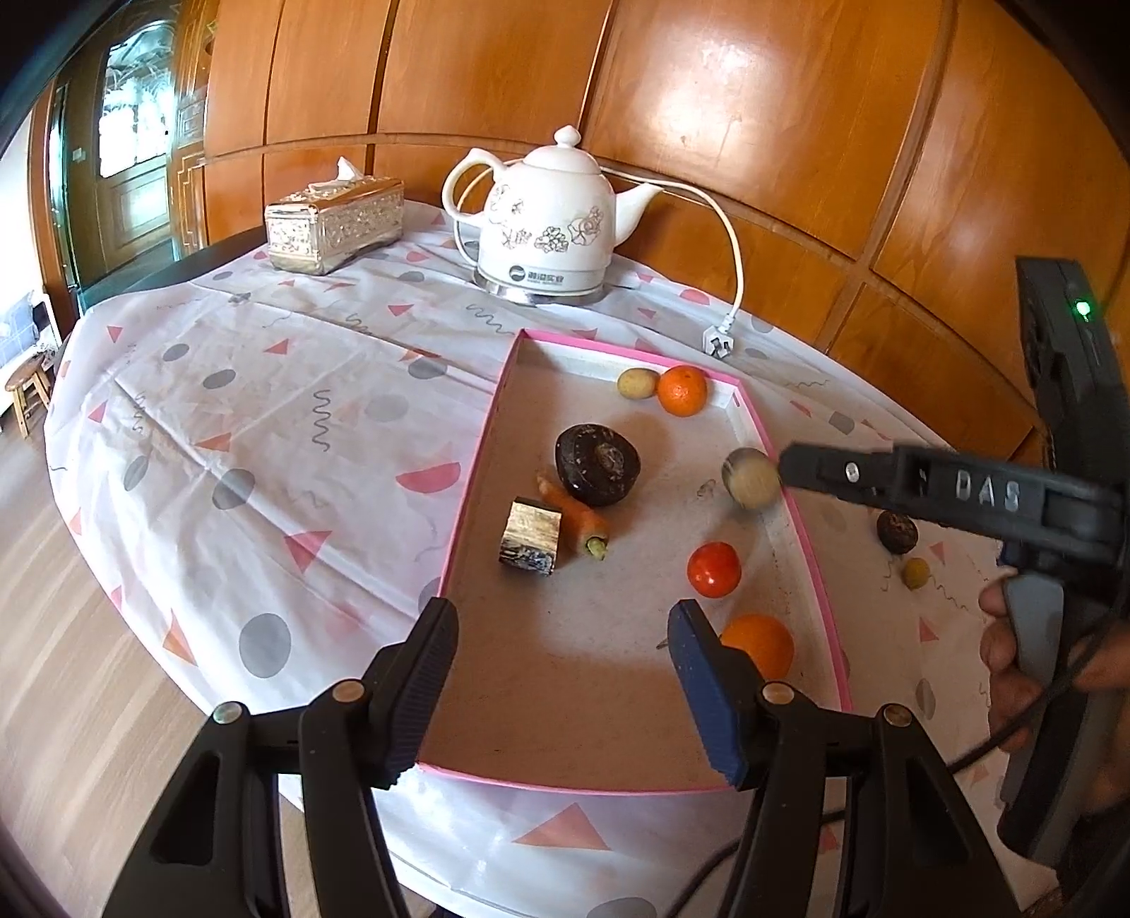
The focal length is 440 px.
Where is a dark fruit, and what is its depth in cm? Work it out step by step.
Location: (598, 463)
Endpoints: (556, 443), (632, 486)
Size in the image = √((632 - 556)² + (486 - 443)²) = 87 px
Real size ≈ 4.8 cm
Distance from the camera = focal length · real size / size in the image = 440 · 4.8 / 87 = 24.3 cm
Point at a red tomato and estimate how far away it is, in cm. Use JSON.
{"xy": [715, 565], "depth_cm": 20.4}
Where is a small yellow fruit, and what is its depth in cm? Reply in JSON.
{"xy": [637, 383], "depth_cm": 31.4}
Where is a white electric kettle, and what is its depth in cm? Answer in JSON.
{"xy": [551, 224], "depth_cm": 36.4}
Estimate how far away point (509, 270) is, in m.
0.407
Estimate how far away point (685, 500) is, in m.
0.263
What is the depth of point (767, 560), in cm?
24.2
